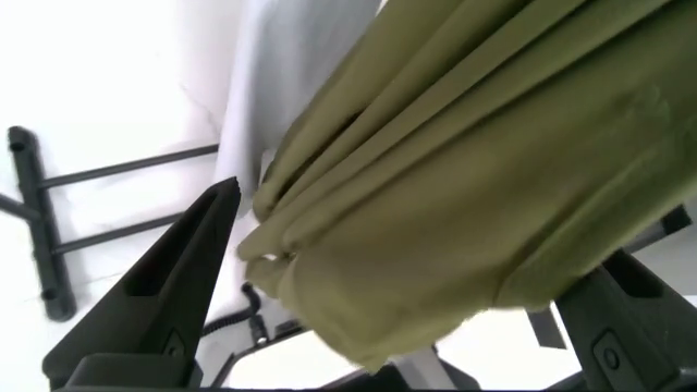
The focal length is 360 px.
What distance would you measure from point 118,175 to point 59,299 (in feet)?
0.897

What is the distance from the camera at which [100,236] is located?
0.735 meters

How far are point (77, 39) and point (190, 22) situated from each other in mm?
265

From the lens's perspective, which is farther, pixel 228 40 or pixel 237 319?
pixel 228 40

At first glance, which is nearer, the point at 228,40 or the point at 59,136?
the point at 59,136

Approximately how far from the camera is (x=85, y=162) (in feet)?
2.517

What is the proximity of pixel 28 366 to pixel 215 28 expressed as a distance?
869mm

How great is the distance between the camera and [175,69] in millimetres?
894

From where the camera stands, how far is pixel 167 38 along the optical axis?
910mm

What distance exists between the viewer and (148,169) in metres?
0.806

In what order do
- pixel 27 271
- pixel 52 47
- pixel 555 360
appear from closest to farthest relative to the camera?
pixel 27 271 → pixel 52 47 → pixel 555 360

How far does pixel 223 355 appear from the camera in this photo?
0.746m

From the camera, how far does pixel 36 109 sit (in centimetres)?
76.7

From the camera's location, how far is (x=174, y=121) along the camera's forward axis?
85.6 centimetres

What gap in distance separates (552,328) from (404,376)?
56.9 centimetres

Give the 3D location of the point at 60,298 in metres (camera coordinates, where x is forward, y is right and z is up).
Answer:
(0.667, -0.546, -0.195)

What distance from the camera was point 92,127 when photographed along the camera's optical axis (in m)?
0.791

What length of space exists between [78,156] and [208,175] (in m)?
0.273

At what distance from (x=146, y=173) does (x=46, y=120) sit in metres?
0.238

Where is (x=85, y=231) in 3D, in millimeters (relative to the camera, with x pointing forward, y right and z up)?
(733, -546, -72)

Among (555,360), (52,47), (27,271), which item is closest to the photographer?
(27,271)

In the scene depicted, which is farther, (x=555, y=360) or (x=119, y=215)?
(x=555, y=360)

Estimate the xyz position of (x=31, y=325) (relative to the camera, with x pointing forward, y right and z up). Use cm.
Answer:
(66.1, -59.7, -24.3)
